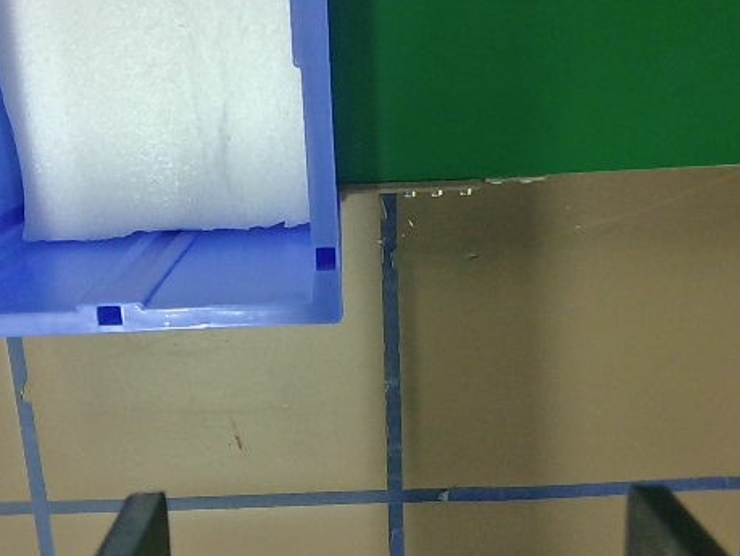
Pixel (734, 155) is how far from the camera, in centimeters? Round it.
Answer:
38 centimeters.
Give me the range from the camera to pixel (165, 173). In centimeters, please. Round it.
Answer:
41 centimeters.
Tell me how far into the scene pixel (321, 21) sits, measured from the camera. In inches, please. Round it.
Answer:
11 inches.
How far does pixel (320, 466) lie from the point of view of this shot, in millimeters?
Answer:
504 millimeters.
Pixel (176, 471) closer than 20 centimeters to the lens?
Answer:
No.
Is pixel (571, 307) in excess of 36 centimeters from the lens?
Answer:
Yes.
